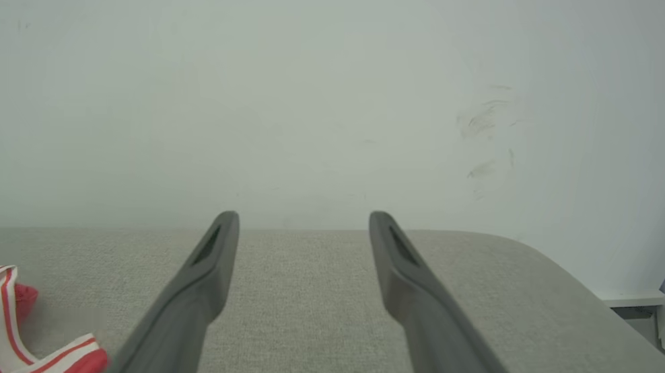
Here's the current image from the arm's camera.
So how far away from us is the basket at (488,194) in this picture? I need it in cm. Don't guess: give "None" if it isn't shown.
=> None
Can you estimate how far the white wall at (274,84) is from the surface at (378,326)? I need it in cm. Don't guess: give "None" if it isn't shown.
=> 40.0 centimeters
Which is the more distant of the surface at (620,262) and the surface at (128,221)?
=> the surface at (620,262)
